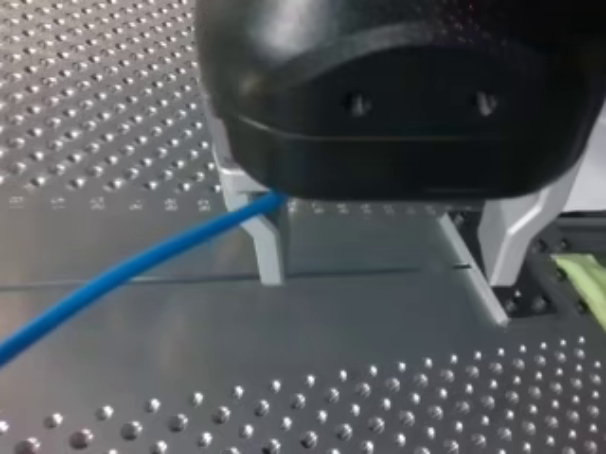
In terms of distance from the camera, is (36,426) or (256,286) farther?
(256,286)

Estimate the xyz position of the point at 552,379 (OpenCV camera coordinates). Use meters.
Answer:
(0.162, 0.100, 0.364)

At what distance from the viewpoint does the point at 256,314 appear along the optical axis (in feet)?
1.045

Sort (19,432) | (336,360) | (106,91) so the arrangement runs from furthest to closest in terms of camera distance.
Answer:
(106,91) → (336,360) → (19,432)

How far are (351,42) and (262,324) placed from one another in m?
0.256

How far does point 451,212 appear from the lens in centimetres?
44.0

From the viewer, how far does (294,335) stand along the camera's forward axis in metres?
0.318

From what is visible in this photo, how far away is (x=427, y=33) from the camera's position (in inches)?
2.78

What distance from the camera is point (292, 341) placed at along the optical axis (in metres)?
0.315

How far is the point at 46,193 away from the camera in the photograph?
32.5 centimetres

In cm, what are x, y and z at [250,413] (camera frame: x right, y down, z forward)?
(-2.5, 9.0, 27.8)

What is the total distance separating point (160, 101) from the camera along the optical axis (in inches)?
16.22

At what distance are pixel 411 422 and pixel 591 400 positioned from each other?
143 mm

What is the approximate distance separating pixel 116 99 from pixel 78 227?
11.7cm

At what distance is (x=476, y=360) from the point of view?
0.353 meters

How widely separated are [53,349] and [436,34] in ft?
0.814

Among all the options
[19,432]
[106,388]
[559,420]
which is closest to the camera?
[19,432]

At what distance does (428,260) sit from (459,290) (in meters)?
0.030

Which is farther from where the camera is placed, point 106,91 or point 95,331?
point 106,91

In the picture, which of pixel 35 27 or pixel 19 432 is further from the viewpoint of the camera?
pixel 35 27

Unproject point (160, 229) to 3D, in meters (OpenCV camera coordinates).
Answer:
(-0.081, 0.002, 0.335)

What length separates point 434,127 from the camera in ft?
0.268

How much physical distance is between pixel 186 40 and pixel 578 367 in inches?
15.15
